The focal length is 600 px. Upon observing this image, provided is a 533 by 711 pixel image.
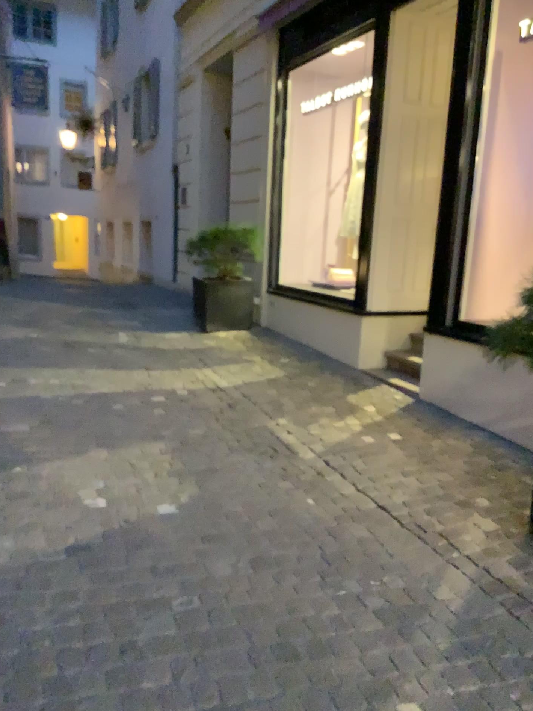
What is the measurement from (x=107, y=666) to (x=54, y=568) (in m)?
0.55

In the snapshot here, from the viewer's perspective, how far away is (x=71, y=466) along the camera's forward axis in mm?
3100

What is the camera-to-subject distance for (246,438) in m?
3.87

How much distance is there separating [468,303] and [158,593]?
3511mm

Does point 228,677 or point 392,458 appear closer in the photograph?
point 228,677

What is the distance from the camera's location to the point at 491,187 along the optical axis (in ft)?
15.0

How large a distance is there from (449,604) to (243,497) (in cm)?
109

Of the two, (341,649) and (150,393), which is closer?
(341,649)

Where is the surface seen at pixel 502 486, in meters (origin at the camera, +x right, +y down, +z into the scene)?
(1.32, 0.73, 3.39)

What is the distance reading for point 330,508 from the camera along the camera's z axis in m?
3.03

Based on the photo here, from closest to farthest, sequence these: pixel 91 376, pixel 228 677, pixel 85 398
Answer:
pixel 228 677, pixel 85 398, pixel 91 376

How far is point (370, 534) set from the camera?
9.25ft

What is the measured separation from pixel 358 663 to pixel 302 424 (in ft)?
7.61

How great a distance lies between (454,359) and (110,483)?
268 cm

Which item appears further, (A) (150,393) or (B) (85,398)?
(A) (150,393)

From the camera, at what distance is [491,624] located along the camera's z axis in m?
2.28

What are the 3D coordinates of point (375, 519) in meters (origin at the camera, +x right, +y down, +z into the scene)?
(0.53, 0.80, 2.96)

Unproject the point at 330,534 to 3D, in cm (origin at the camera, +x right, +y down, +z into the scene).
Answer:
(29, 82, 278)

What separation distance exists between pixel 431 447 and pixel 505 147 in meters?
2.30

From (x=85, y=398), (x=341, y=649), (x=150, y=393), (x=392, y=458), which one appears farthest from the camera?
(x=150, y=393)

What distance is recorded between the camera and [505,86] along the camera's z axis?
14.6 ft

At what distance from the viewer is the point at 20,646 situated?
1826 mm

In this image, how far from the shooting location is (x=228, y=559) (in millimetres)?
2451
